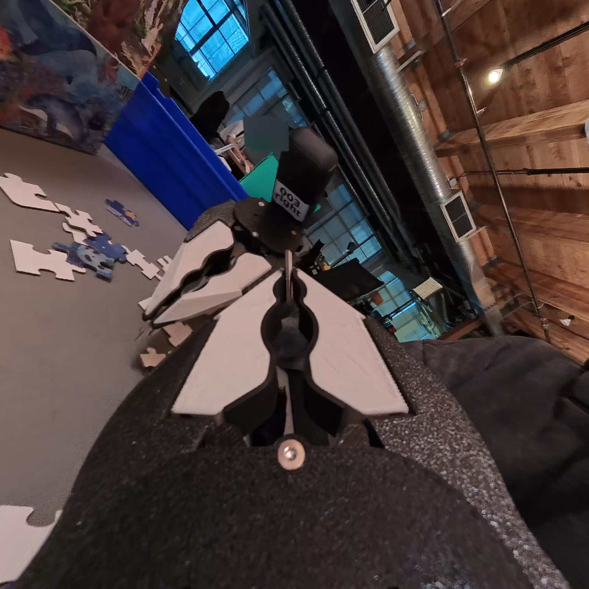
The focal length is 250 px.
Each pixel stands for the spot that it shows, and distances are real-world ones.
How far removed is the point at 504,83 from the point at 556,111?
2.145ft

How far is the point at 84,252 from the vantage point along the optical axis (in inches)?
8.13

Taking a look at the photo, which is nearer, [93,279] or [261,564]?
[261,564]

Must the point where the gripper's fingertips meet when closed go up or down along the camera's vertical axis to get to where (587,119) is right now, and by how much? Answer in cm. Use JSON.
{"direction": "up", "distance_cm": 126.8}

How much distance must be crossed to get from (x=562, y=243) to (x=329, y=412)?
4.450 meters

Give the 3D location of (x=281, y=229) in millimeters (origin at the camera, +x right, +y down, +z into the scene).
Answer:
(-13, -65, 244)

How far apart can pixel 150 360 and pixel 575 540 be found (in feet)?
1.496

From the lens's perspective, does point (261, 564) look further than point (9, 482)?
No

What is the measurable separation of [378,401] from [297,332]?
0.302 metres

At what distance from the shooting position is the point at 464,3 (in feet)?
7.419

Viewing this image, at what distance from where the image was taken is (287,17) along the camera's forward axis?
13.157 ft

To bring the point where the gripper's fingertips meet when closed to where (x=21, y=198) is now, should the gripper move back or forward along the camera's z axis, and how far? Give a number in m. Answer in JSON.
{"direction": "forward", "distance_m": 0.038}

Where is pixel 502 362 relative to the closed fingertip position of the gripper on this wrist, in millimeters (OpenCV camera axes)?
(335, 124, 246)

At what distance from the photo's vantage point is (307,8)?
3.672 m

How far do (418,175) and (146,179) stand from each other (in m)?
4.082

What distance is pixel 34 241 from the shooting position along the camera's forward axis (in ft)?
0.586

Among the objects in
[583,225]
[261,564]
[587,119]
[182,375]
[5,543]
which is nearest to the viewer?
[261,564]

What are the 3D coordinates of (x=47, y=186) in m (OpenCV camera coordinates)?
(-0.221, -0.097, 0.221)

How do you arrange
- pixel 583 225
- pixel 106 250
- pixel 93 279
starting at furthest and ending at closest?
pixel 583 225
pixel 106 250
pixel 93 279

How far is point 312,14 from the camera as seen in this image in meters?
3.672

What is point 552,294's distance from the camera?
11.414 ft

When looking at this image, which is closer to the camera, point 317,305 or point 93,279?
point 317,305

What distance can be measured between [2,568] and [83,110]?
366 mm

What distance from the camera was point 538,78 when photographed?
236.4cm

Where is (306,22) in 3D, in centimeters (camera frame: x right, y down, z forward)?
(19.4, -425.2, 386.0)

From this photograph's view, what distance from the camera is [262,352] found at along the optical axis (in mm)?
80

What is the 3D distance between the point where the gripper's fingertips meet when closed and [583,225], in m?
4.222
